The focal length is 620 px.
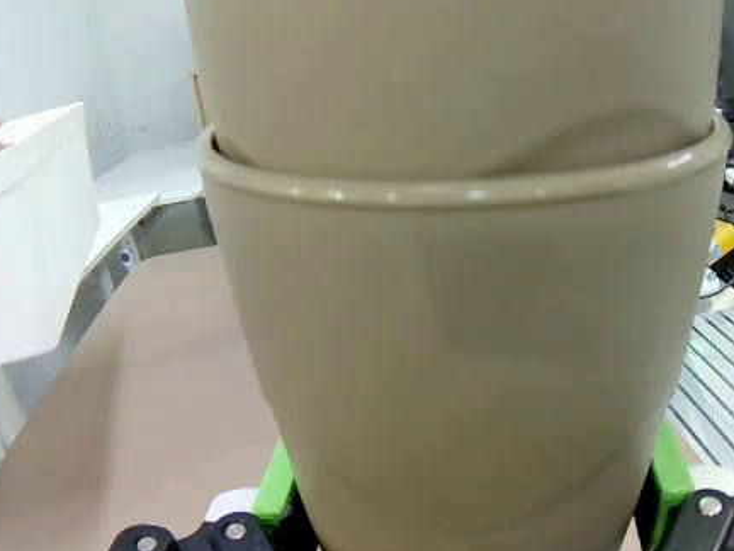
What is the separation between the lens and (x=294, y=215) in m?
0.064

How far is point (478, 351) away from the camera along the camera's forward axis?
6.7cm

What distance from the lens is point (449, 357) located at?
68mm

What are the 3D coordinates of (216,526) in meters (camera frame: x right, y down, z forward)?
(-0.026, 0.043, 0.097)

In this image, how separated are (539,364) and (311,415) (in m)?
0.032

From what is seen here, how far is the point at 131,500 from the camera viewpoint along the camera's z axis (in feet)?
1.498

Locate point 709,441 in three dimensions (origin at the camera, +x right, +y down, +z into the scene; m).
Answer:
(0.368, 0.186, 0.582)

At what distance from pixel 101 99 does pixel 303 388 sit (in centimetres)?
337.6

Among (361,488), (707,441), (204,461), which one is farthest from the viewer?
(707,441)

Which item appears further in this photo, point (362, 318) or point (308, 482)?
point (308, 482)

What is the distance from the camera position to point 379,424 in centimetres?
7.7

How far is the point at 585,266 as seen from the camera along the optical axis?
6.1 cm

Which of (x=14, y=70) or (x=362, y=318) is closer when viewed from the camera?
(x=362, y=318)

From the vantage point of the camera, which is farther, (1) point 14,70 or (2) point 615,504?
(1) point 14,70

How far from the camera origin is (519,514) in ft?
0.272

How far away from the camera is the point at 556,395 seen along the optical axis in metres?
0.071

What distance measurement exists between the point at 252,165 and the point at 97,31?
3524 mm

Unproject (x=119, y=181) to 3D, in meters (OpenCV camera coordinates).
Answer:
(-1.010, -0.371, 2.352)

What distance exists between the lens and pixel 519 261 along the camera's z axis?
60 millimetres

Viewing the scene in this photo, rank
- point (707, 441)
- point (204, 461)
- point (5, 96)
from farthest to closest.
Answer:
point (5, 96)
point (707, 441)
point (204, 461)

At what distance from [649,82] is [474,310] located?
30mm

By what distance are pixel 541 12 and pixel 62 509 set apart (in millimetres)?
536

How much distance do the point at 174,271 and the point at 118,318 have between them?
0.158 m
